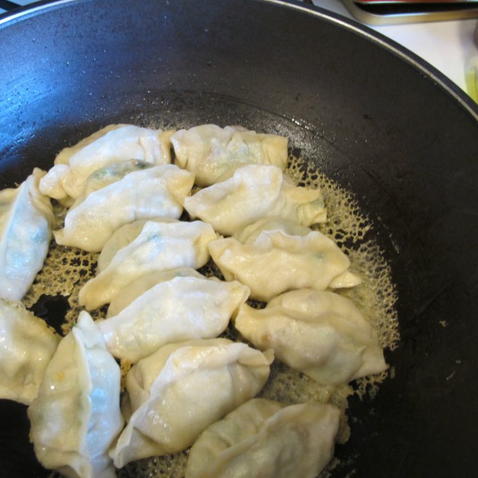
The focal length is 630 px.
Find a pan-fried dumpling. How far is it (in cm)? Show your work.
Location: (185, 394)
Edge pixels: (109, 451), (270, 351)
Size in the image = √((270 - 109)² + (451 - 351)²) = 190 px
True size ≈ 8.0 cm
Depth = focal length · true size / size in the image = 630 · 8.0 / 190 = 26.5 cm
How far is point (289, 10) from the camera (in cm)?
33.7
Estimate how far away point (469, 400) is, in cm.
26.0
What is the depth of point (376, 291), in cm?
31.8
